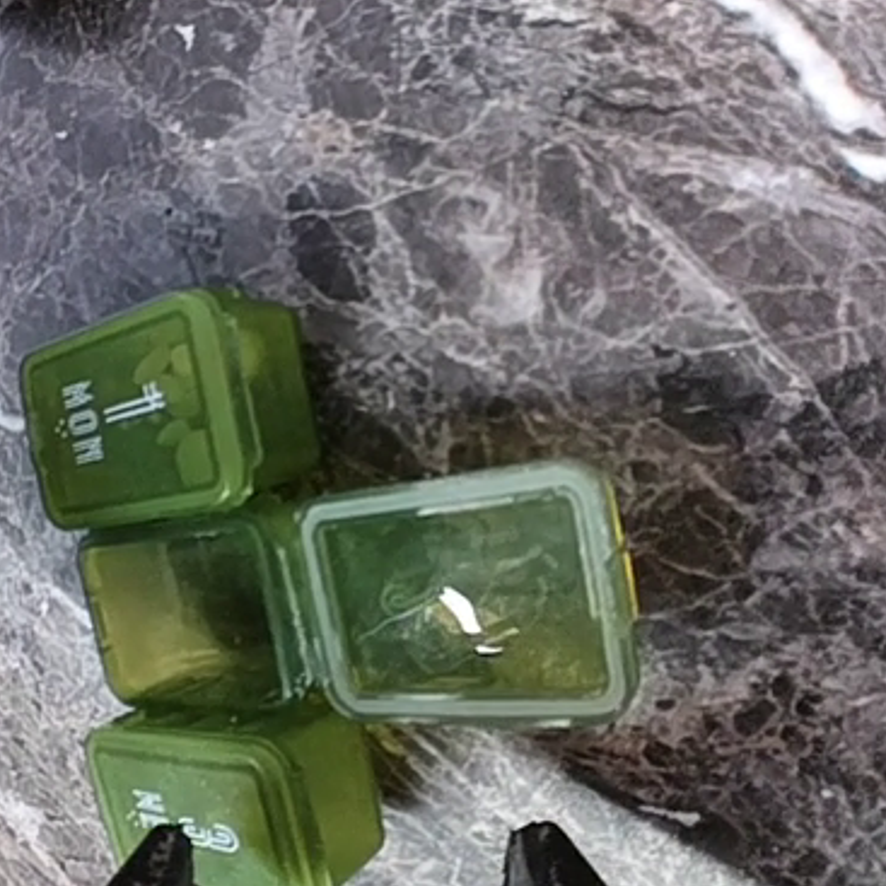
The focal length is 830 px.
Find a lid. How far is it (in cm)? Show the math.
Pixel: (474, 597)
Opposite edges: (458, 477), (485, 720)
Size in the image = √((485 − 458)² + (720 − 477)²) = 244 px
True size ≈ 2.7 cm
Depth = focal length × true size / size in the image = 830 × 2.7 / 244 = 9.2 cm
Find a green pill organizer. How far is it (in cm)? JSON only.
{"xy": [269, 793], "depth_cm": 9.7}
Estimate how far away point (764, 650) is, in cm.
9.1
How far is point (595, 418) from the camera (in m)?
0.10
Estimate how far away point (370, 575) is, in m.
0.10
